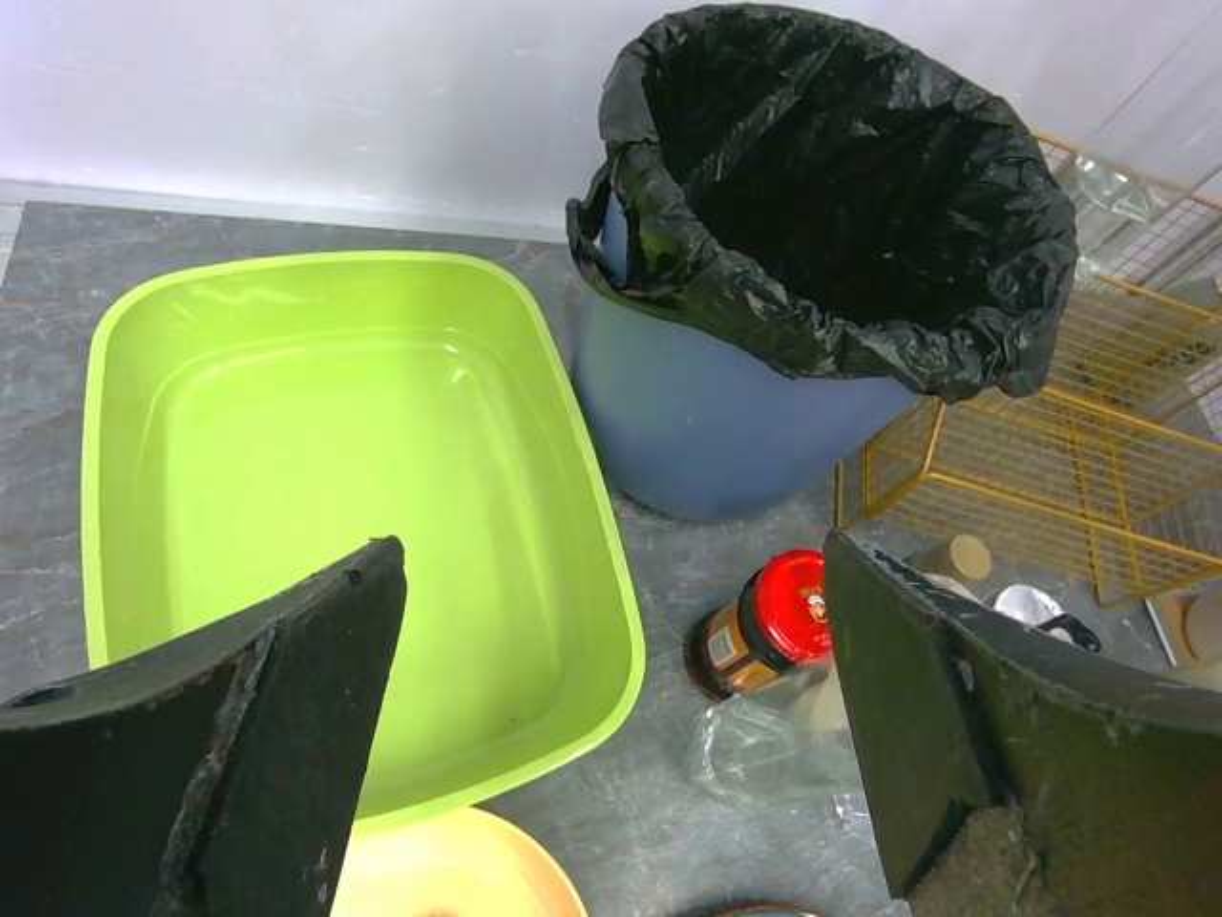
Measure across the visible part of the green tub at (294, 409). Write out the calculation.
Actual size ≈ 28.1 cm
Edge pixels: (86, 582), (606, 495)
Apparent size = √((606 − 86)² + (582 − 495)²) = 527 px
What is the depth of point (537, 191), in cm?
66.1
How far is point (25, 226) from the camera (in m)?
0.548
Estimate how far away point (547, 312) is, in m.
0.631
